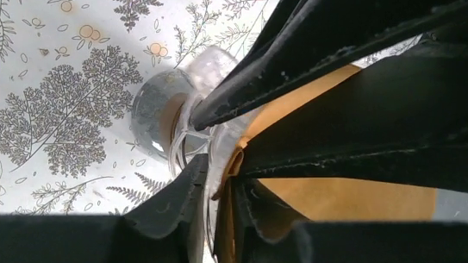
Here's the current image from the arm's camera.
In this wrist-cam shot, is the coffee filter at pixel (x=333, y=195) on the left or the right side of the fingers? -> right
